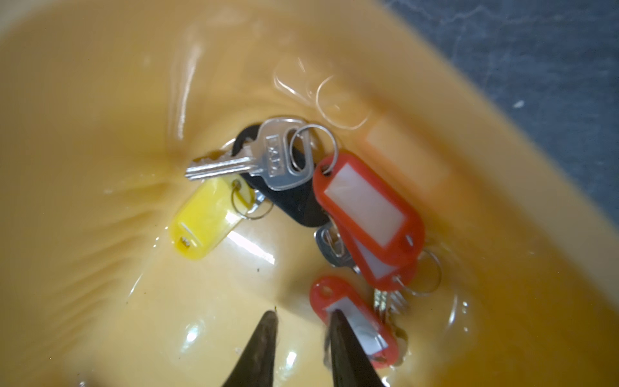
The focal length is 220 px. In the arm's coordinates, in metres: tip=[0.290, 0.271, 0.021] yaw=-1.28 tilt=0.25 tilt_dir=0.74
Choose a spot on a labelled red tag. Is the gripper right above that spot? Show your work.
Labelled red tag: at (366, 207)
Where the gripper would land: (306, 301)
Error right in the image ≈ 0.024 m
Error up in the image ≈ 0.047 m
Image right, in the arm's axes = (cos(yaw), sin(yaw)) = (cos(-1.28), sin(-1.28)) = (0.287, -0.958)
Image up, in the arm's axes = (-sin(yaw), cos(yaw)) = (0.958, 0.287)
Move = error right × image right + error up × image up = 0.024 × (0.287, -0.958) + 0.047 × (0.958, 0.287) = (0.052, -0.010) m
New position = tip + move = (0.290, 0.271) + (0.052, -0.010) = (0.342, 0.261) m
Distance to move = √(0.052² + (-0.010)²) = 0.053 m
Lined up (within 0.02 m)? 0.053 ≥ 0.02, so no
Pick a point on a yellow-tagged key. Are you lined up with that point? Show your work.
Yellow-tagged key: at (207, 218)
Where the gripper would land: (306, 301)
Error right in the image ≈ -0.044 m
Error up in the image ≈ 0.039 m
Image right, in the arm's axes = (cos(yaw), sin(yaw)) = (cos(-1.28), sin(-1.28)) = (0.287, -0.958)
Image up, in the arm's axes = (-sin(yaw), cos(yaw)) = (0.958, 0.287)
Move = error right × image right + error up × image up = -0.044 × (0.287, -0.958) + 0.039 × (0.958, 0.287) = (0.025, 0.053) m
New position = tip + move = (0.290, 0.271) + (0.025, 0.053) = (0.315, 0.324) m
Distance to move = √(0.025² + 0.053²) = 0.059 m
Lined up (within 0.02 m)? 0.059 ≥ 0.02, so no
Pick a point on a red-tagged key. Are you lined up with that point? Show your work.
Red-tagged key: at (334, 294)
Where the gripper would land: (306, 301)
Error right in the image ≈ 0.012 m
Error up in the image ≈ 0.010 m
Image right, in the arm's axes = (cos(yaw), sin(yaw)) = (cos(-1.28), sin(-1.28)) = (0.287, -0.958)
Image up, in the arm's axes = (-sin(yaw), cos(yaw)) = (0.958, 0.287)
Move = error right × image right + error up × image up = 0.012 × (0.287, -0.958) + 0.010 × (0.958, 0.287) = (0.013, -0.009) m
New position = tip + move = (0.290, 0.271) + (0.013, -0.009) = (0.303, 0.262) m
Distance to move = √(0.013² + (-0.009)²) = 0.016 m
Lined up (within 0.02 m)? 0.016 < 0.02, so yes
